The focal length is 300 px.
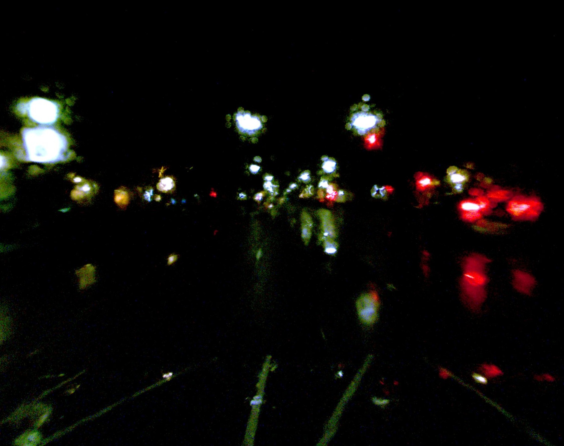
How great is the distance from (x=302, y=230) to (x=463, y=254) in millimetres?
8018

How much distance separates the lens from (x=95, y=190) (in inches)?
766

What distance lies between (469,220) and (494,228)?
27.2 inches

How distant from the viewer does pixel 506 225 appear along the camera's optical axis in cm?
987

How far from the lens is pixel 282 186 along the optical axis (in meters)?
36.5

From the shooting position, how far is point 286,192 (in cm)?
3665

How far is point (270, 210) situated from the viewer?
3682cm

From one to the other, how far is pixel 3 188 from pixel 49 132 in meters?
7.30

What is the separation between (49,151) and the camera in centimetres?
971

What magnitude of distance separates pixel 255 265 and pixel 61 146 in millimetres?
8107

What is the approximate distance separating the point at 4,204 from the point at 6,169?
153cm

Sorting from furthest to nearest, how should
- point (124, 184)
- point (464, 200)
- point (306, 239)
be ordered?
point (124, 184) → point (306, 239) → point (464, 200)

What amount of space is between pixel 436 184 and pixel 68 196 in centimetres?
6659

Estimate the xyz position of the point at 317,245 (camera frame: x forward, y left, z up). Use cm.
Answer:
(1117, -127, -79)

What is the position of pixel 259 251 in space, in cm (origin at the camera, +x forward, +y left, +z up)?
(1016, 76, -95)

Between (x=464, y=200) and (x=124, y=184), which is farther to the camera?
(x=124, y=184)

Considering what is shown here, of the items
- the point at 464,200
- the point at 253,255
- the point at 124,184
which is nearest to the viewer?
the point at 253,255

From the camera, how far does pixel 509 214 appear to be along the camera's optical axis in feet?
32.2

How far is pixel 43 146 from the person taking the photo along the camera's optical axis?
9657 millimetres

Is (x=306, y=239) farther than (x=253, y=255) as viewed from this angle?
Yes

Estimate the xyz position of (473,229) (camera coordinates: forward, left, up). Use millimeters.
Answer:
(10166, -6200, -201)

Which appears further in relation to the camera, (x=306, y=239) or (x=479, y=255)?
(x=306, y=239)

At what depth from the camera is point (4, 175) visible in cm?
1269
